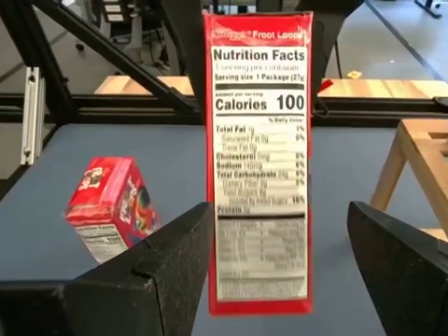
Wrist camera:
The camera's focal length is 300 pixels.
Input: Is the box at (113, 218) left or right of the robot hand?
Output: left
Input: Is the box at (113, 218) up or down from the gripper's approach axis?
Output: down
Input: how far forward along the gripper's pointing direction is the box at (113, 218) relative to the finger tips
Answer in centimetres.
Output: 12.5
